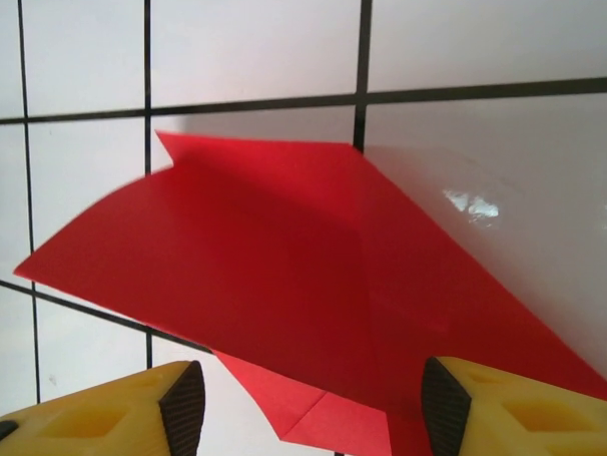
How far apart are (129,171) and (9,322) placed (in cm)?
15.4

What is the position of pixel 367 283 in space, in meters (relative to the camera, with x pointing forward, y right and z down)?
(0.127, 0.020, 0.018)

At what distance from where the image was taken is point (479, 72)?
0.111 m

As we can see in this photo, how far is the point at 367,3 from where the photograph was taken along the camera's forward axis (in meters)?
0.124

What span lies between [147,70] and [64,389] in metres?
0.186

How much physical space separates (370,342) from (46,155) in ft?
0.659

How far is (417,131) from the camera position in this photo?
0.120 metres

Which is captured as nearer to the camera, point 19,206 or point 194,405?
point 194,405

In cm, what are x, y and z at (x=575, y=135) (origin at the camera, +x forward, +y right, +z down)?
(10.1, 7.0, -2.4)

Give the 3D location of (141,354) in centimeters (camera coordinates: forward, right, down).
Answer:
(19.1, -7.9, 6.2)

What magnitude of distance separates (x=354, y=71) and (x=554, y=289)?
0.088 meters

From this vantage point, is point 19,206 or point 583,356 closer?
point 583,356

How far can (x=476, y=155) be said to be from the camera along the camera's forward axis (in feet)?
0.371

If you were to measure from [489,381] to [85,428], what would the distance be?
74 mm

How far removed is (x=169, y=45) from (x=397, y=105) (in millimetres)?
102

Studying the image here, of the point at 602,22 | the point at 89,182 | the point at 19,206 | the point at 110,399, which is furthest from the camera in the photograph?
the point at 19,206

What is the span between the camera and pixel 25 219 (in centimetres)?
23.1

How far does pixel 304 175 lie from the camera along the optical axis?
137mm

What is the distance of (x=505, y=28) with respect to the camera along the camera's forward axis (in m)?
0.107

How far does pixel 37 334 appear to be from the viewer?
0.236 metres

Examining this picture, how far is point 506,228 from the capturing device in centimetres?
11.1

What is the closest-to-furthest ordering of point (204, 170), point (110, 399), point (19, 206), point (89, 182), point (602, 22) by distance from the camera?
point (110, 399), point (602, 22), point (204, 170), point (89, 182), point (19, 206)

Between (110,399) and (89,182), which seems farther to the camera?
(89,182)
